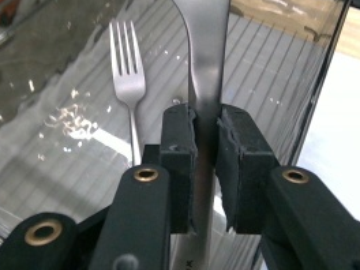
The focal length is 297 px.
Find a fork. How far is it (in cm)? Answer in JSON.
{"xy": [127, 71], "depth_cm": 22.7}
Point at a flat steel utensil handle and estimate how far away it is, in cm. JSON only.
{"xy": [201, 18], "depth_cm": 9.2}
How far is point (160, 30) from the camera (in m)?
0.259
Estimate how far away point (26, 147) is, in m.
0.198
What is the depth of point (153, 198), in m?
0.062
